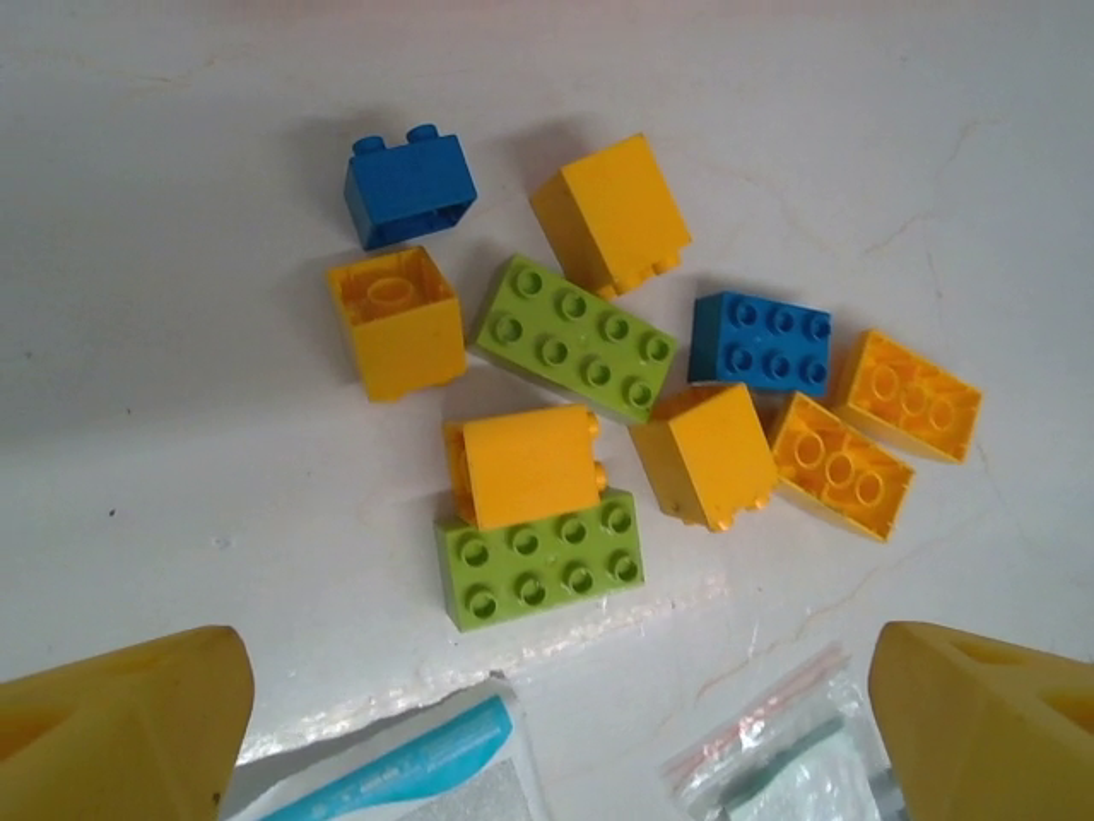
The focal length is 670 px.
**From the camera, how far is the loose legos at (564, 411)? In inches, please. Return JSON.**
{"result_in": 7.9}

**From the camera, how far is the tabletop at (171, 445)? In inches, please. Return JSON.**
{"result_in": 7.6}

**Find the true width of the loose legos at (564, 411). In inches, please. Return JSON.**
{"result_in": 1.2}

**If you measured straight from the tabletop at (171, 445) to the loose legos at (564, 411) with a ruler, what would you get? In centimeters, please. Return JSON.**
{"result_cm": 11.4}

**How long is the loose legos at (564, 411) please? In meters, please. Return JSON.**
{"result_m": 0.046}

